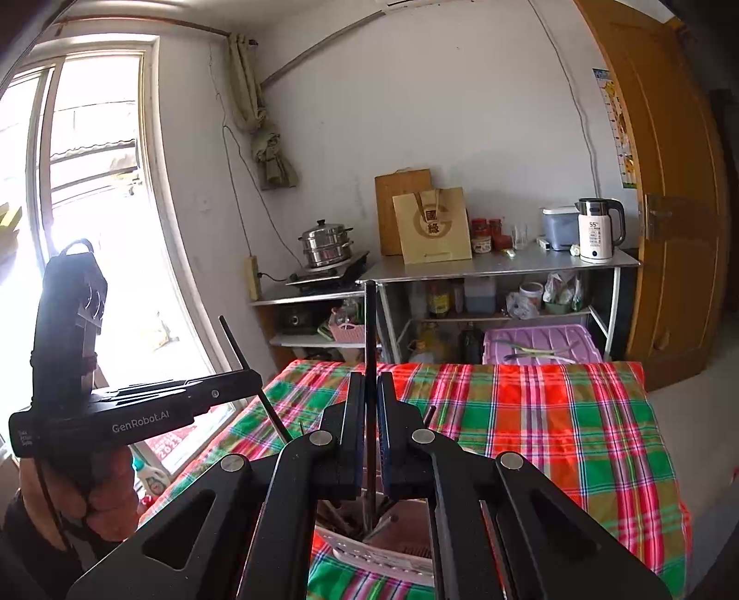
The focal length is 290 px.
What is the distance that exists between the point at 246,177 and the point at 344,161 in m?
0.568

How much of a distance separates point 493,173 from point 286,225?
125.3cm

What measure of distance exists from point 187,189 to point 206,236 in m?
0.263

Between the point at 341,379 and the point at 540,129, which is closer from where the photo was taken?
the point at 341,379

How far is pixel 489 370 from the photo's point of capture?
0.500 meters

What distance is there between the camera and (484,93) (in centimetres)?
103.3

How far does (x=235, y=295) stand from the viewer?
137.5cm

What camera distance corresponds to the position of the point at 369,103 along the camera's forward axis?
4.166ft

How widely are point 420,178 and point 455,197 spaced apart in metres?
0.319

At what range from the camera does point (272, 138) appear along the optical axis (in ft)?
4.653

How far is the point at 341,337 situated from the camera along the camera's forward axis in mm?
1349

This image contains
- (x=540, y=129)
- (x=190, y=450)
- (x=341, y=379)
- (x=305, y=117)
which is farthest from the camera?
(x=305, y=117)

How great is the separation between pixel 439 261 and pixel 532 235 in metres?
0.544

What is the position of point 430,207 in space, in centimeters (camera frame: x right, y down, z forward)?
(27.1, -43.9, 114.3)

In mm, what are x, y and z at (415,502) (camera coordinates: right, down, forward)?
(40, 157, 191)

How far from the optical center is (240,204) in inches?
53.94

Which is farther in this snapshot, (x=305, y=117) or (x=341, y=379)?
(x=305, y=117)

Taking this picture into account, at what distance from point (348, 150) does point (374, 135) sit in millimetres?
173

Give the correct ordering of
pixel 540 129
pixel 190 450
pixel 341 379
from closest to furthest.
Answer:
1. pixel 341 379
2. pixel 540 129
3. pixel 190 450

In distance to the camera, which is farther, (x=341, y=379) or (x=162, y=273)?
(x=162, y=273)

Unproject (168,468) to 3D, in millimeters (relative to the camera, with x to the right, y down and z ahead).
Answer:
(-1061, 844, 1060)

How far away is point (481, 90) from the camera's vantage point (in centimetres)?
103.3

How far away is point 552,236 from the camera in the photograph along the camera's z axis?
41.47 inches
